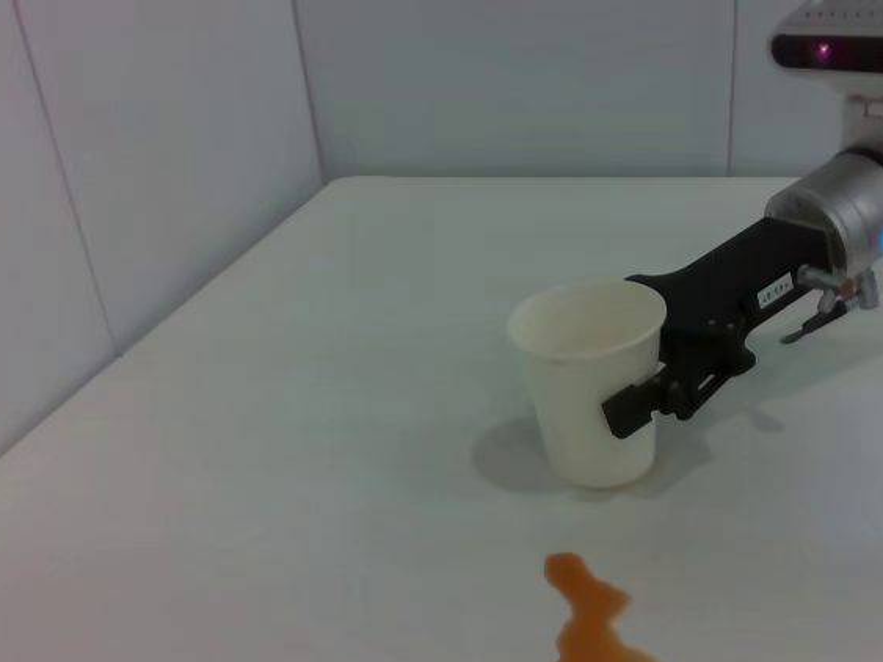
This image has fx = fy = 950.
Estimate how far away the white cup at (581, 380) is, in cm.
47.0
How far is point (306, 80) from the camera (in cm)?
89.1
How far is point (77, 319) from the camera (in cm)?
58.8
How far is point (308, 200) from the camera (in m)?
0.91
